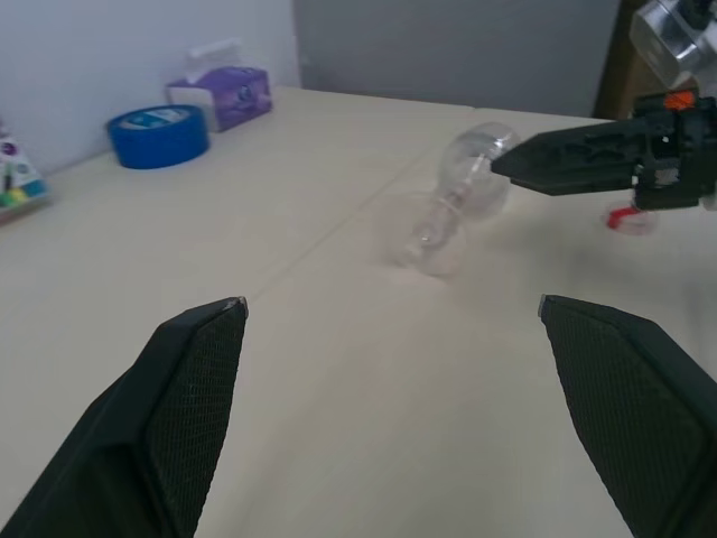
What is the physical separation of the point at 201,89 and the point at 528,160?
503 millimetres

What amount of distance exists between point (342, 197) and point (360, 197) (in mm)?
18

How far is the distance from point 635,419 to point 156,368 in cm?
7.5

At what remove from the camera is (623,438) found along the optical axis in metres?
0.072

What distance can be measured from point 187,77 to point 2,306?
1.360ft

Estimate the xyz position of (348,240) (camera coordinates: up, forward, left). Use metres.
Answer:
(0.026, 0.375, 0.009)

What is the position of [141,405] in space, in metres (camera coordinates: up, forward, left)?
(-0.019, 0.061, 0.030)

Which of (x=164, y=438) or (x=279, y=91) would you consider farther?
(x=279, y=91)

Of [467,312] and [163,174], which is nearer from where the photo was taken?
[467,312]

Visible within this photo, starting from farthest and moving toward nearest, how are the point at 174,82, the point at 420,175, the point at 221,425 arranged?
the point at 174,82
the point at 420,175
the point at 221,425

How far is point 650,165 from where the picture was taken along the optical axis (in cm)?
22.8

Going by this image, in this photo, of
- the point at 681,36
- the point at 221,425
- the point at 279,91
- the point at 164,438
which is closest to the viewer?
the point at 164,438

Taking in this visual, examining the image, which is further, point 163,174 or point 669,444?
point 163,174

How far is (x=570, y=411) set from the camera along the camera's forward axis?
90 mm

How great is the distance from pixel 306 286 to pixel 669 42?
25.7 cm

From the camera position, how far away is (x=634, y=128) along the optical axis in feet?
0.742

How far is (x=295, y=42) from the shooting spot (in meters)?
0.842

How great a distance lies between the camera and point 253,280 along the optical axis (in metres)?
0.339

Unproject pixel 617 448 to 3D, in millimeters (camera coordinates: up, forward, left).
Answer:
(-30, 73, -43)

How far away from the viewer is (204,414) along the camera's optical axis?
2.98 inches

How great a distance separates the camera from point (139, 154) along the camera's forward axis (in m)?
0.531

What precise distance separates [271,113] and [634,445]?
71.4 centimetres

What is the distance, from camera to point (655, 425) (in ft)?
0.212
